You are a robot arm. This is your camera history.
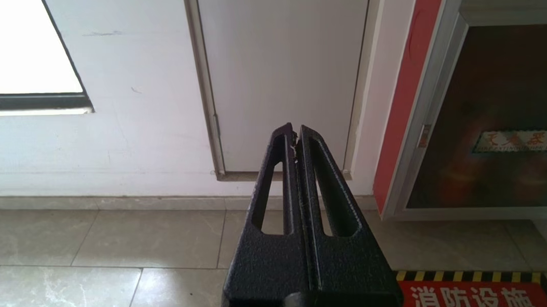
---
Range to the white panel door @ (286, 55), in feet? 3.5
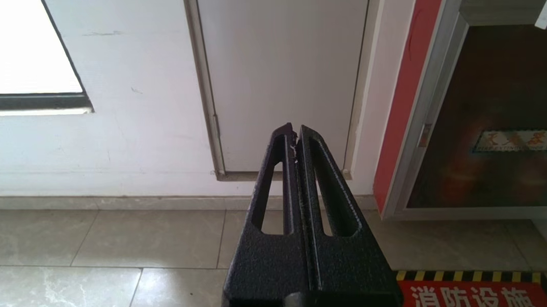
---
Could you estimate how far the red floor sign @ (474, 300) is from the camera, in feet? 3.9
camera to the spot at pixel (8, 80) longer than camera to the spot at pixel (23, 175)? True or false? false
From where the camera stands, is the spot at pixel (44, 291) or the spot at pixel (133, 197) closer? spot at pixel (44, 291)
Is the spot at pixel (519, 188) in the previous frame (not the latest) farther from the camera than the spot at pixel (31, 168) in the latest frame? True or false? false
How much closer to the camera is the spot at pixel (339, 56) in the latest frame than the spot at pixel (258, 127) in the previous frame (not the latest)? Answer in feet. 0.6
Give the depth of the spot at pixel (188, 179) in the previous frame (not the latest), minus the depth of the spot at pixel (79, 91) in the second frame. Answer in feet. 0.6
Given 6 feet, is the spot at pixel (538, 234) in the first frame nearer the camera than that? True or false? true
